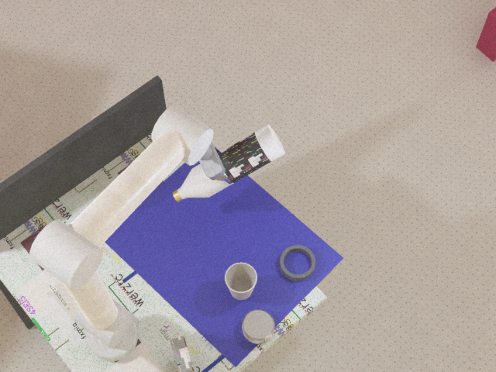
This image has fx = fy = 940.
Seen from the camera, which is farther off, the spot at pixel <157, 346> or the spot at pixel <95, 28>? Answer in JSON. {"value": "spot at pixel <95, 28>"}
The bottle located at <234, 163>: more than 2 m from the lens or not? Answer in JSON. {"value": true}
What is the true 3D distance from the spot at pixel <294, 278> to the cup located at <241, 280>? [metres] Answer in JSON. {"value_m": 0.14}
